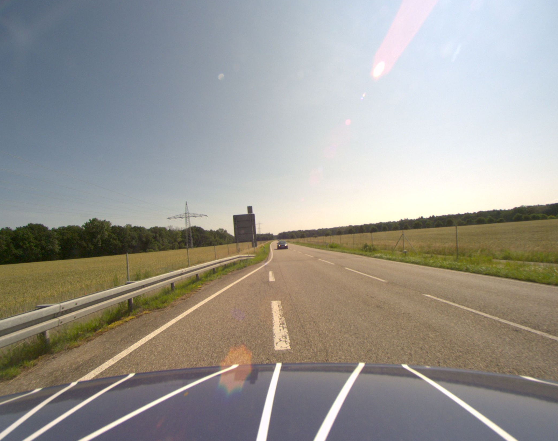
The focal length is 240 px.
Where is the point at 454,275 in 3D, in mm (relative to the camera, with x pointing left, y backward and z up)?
(-7564, -10375, -2349)

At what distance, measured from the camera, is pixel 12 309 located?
31.3ft

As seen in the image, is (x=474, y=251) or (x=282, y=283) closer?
(x=282, y=283)

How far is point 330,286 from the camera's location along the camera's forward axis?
364 inches

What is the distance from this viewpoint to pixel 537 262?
12.9 m

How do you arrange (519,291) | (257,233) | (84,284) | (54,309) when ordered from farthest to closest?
(257,233), (84,284), (54,309), (519,291)

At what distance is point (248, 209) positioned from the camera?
29825mm

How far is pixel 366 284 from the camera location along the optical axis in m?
9.43

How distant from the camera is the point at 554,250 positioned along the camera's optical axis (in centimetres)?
1498

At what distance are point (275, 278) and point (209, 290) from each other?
313cm

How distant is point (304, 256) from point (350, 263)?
9298mm

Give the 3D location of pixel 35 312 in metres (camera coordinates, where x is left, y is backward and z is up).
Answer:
(10.66, -10.45, -4.02)

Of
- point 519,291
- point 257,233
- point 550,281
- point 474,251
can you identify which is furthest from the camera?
point 257,233

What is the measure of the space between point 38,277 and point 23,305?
2531 cm

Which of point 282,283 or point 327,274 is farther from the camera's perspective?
point 327,274

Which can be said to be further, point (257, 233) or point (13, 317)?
point (257, 233)

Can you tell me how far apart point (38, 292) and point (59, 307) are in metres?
4.27

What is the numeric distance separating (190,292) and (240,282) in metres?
2.68

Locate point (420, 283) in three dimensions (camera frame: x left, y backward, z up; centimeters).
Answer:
(-546, -926, -243)

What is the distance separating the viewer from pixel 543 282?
7534 mm

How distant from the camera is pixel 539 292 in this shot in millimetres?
7164

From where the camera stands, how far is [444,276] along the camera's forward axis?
1070 cm

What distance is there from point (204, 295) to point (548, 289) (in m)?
10.3
